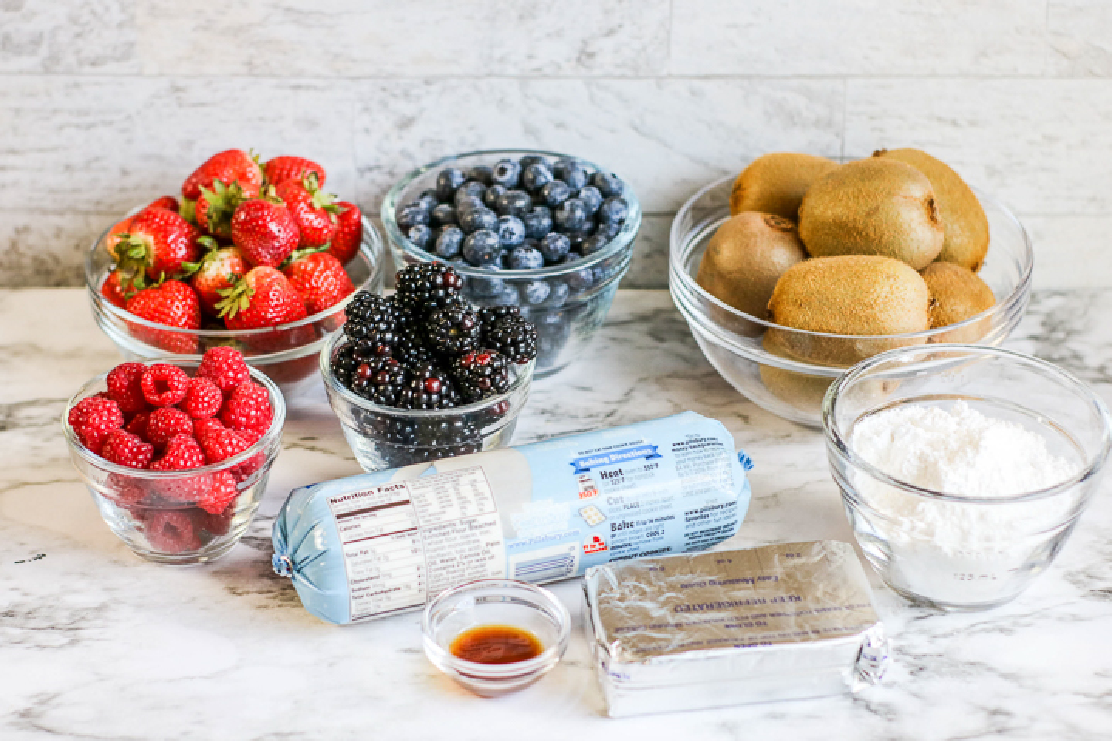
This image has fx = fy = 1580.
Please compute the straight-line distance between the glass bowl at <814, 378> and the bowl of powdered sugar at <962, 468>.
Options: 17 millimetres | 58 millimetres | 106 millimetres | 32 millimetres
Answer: 106 millimetres
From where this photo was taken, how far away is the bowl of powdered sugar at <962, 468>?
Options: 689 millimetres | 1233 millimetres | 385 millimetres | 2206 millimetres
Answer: 689 millimetres
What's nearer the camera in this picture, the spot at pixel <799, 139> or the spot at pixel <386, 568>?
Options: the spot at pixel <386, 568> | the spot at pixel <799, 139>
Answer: the spot at pixel <386, 568>
